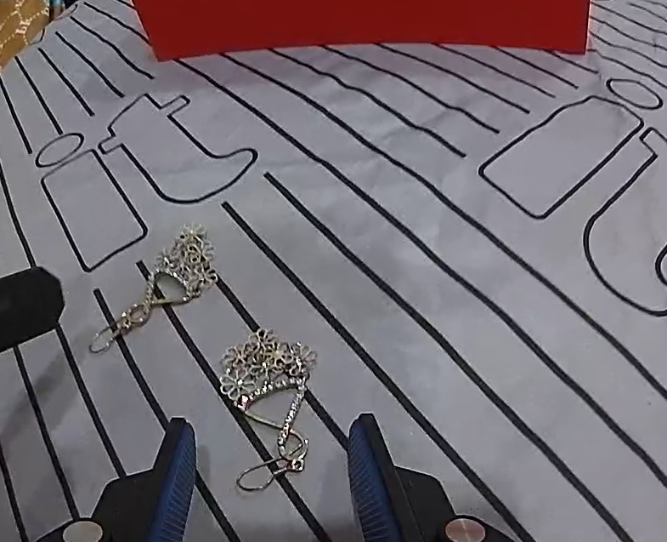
Between point (x=155, y=299) and point (x=455, y=488), the one more in the foreground is point (x=455, y=488).
Of the two, point (x=608, y=176) and point (x=575, y=299), the farther is point (x=608, y=176).
In this image, the depth of point (x=658, y=349) is roughly 0.129 m.
A straight line from point (x=608, y=176) to point (x=455, y=488) would be 0.121 m long.
The photo places point (x=598, y=179) at a depth of 0.168 m.
distance from point (x=155, y=299) to point (x=658, y=349) is roughly 0.156 m
The camera sees point (x=655, y=134) at a depth of 0.178 m.
A string stretched from point (x=598, y=179) to point (x=655, y=134) would measure 0.044 m.
